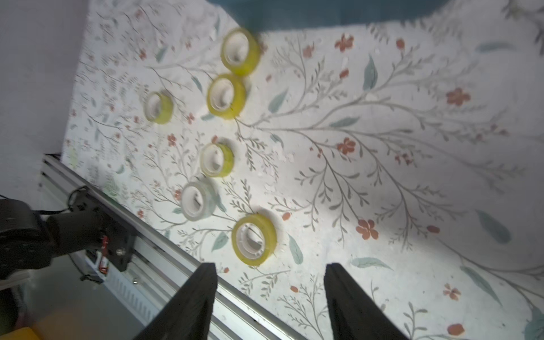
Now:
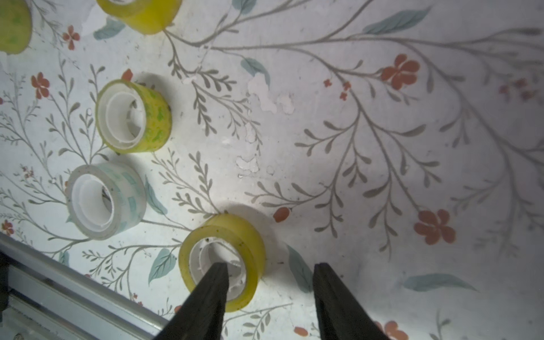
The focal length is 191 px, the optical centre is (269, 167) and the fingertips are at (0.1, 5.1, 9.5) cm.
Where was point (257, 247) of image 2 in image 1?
[272, 233]
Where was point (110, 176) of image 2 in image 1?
[202, 188]
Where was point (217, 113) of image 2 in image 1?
[256, 159]
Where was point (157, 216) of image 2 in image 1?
[221, 213]
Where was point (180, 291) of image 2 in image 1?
[229, 258]
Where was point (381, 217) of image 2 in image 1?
[338, 221]
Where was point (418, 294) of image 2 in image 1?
[359, 269]
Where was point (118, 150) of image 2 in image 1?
[208, 175]
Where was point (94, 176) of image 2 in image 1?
[195, 187]
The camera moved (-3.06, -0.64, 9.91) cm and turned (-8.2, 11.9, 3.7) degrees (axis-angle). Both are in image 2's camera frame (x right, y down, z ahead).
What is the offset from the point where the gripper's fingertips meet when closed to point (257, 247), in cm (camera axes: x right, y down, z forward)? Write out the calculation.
In image 1: (272, 233)
Lens distortion: small
Corrected for the turn = (272, 233) rotated by (8.2, -11.9, -3.7) degrees = (236, 205)
Disparity in y = 205 - 247 = -42 px
Pixels from centre = 205 - 167 = 38 px
Depth = (focal length × move down - pixels from centre × move ahead) / disparity = (191 × (-0.64) - 38 × 9.91) / (-42) = (-122.24 - 376.58) / (-42) = -498.82 / (-42) = 11.9 cm
Right of the camera ≈ -0.8 cm
Down from the camera ≈ 4.7 cm
Offset = (right, down, depth) - fingertips = (-0.8, 4.7, 11.9) - (0.1, 5.1, 9.5) = (-0.9, -0.4, 2.4) cm
Would closing now pinch that exact spot? no
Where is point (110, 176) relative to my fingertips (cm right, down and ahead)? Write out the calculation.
In image 1: (202, 188)
Lens distortion: small
Corrected for the turn = (202, 188) rotated by (8.2, -11.9, -3.7) degrees = (155, 167)
Disparity in x = 155 - 110 = 45 px
Pixels from centre = 155 - 269 = -114 px
Depth = (focal length × move right - pixels from centre × move ahead) / disparity = (191 × (-3.06) - (-114) × 9.91) / 45 = (-584.46 - (-1129.74)) / 45 = 545.28 / 45 = 12.1 cm
Right of the camera = (x - centre x) × depth / focal length = (110 - 269) × 12.1 / 191 = -10.1 cm
Down from the camera = (y - centre y) × depth / focal length = (176 - 167) × 12.1 / 191 = 0.6 cm
Offset = (right, down, depth) - fingertips = (-10.1, 0.6, 12.1) - (0.1, 5.1, 9.5) = (-10.2, -4.5, 2.6) cm
Would closing now pinch that exact spot? no
